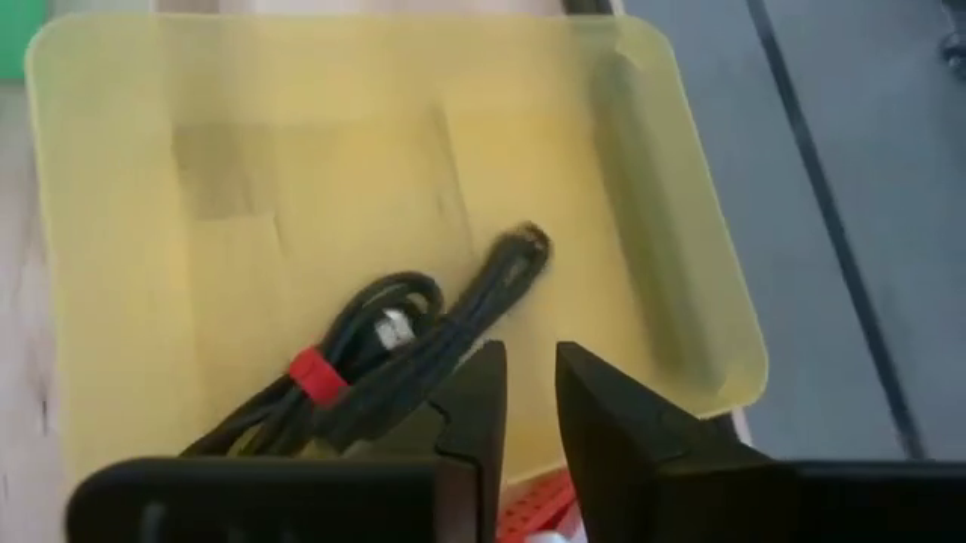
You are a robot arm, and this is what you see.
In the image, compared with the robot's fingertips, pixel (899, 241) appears higher.
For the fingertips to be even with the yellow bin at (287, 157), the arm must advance 5.7 in.
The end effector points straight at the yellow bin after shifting 4.2 in left and 1.0 in up.
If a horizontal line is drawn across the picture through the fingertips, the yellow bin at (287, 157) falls above it.
